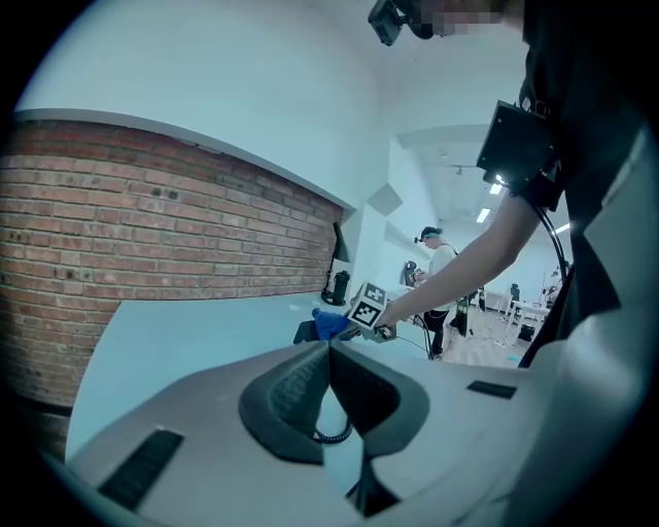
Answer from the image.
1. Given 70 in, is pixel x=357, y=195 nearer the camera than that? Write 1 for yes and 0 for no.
1
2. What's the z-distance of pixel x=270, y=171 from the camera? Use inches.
Around 28.5 in.
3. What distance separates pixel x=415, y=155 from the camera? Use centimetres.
Around 216.9 cm.
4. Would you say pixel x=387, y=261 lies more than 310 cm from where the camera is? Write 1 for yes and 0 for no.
0
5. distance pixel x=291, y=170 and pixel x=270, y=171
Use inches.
Around 6.0 in.
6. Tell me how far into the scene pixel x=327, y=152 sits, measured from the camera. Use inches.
Looks like 31.0 in.
